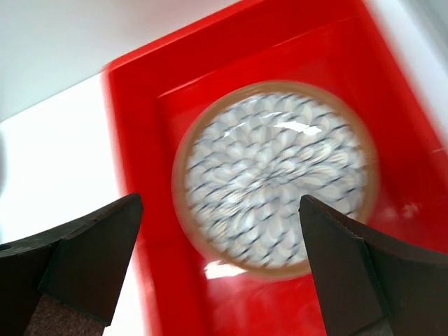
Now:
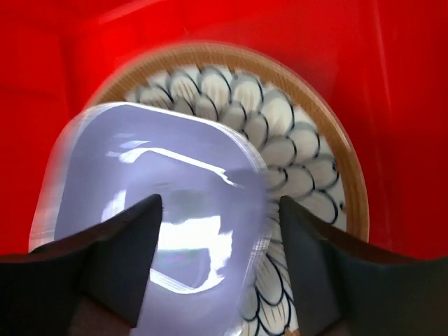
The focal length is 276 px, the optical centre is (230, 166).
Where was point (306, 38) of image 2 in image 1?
[314, 78]
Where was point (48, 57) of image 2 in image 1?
[152, 108]
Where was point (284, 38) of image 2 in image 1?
[302, 79]
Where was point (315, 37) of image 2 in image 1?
[319, 76]
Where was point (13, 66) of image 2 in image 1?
[140, 110]
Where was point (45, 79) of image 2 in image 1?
[152, 119]
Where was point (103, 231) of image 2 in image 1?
on the gripper
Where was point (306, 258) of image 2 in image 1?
on the gripper
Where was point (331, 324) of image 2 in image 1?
on the gripper
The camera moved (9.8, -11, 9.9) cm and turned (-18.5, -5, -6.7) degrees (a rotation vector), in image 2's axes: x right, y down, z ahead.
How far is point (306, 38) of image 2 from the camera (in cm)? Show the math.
In image 1: (314, 78)
Lens distortion: small
Corrected for the turn = (314, 78) rotated by (18.5, 5, 6.7) degrees = (377, -26)
Shift in x = 377 − 306 = 71 px
Pixels from centre = 377 − 230 = 147 px
Depth = (focal length × move right − pixels from centre × move ahead) ÷ shift = (276 × 9.8 − 147 × 9.9) ÷ 71 = (2704.8 − 1455.3) ÷ 71 = 1249.5 ÷ 71 = 17.6 cm
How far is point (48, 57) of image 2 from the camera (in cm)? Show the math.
In image 1: (152, 108)
Lens distortion: small
Corrected for the turn = (152, 108) rotated by (18.5, 5, 6.7) degrees = (182, -2)
Shift in x = 182 − 48 = 134 px
Pixels from centre = 182 − 230 = -48 px
Depth = (focal length × move right − pixels from centre × move ahead) ÷ shift = (276 × 9.8 − (-48) × 9.9) ÷ 134 = (2704.8 − (-475.2)) ÷ 134 = 3180 ÷ 134 = 23.7 cm
